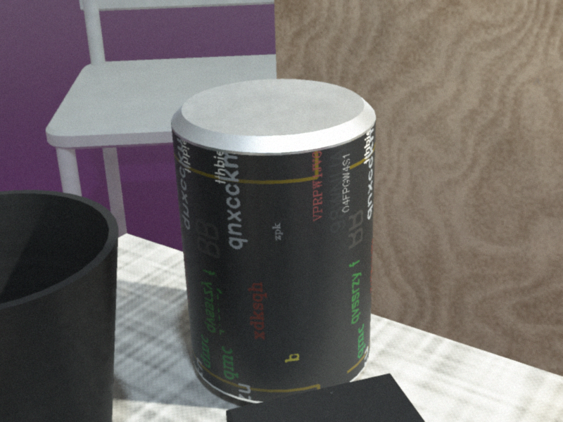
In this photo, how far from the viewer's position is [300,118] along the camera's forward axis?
0.885 ft

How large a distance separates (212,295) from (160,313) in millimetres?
85

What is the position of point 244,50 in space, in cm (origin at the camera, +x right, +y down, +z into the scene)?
(-16.3, -71.1, 347.7)

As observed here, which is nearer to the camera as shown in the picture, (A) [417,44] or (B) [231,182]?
(B) [231,182]

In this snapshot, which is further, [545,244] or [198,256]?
[545,244]

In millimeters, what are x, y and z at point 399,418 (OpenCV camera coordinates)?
(29, 50, 190)

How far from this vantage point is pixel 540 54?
438mm

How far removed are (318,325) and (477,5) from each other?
248mm

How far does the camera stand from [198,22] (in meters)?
4.029

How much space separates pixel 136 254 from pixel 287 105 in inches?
6.52

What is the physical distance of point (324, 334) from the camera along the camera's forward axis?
11.34 inches

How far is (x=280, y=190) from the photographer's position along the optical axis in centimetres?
25.8

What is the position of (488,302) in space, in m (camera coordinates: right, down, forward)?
(0.136, 0.060, 0.518)

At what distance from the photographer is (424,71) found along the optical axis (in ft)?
1.581

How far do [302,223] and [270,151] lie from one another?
28 millimetres

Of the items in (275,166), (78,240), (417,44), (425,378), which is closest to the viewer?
(275,166)

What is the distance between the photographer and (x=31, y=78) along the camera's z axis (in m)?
3.160

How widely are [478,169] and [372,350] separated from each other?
194 millimetres

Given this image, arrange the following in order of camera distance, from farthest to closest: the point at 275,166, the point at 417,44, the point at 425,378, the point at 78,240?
the point at 417,44 → the point at 425,378 → the point at 78,240 → the point at 275,166

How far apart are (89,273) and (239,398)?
0.323 feet

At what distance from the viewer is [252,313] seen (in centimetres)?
28.0

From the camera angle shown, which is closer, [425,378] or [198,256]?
[198,256]

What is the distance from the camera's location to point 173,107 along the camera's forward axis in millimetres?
1290
